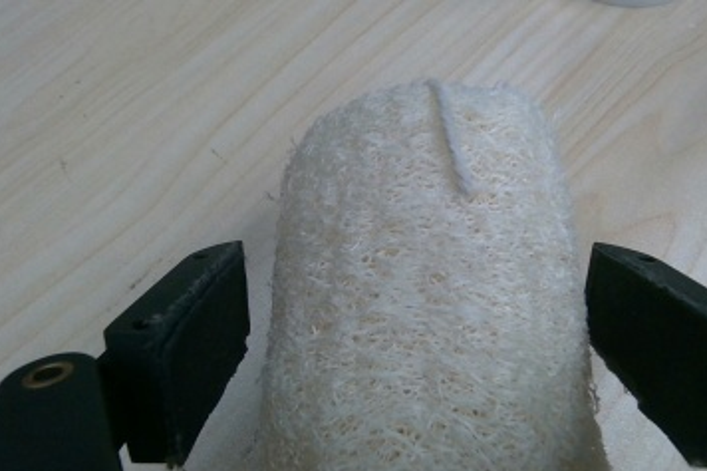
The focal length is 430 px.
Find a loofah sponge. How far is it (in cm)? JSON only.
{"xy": [427, 374], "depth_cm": 6.3}
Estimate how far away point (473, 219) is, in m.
0.07
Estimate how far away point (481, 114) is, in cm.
7.7
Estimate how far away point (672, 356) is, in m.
0.07
